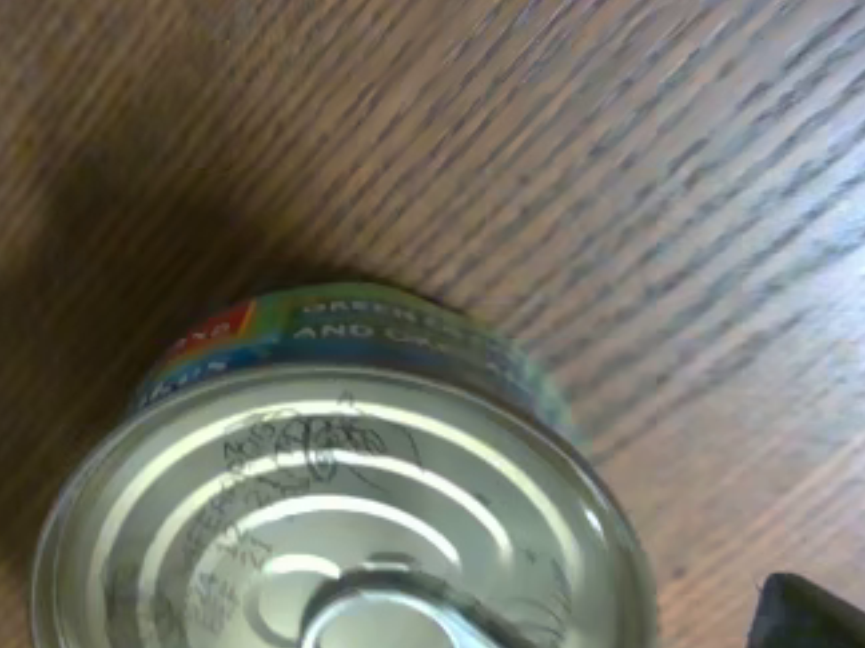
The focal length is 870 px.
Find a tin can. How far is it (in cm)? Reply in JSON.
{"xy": [343, 585], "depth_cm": 10.5}
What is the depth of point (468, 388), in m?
0.096
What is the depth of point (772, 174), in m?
0.116
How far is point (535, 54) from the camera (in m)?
0.113
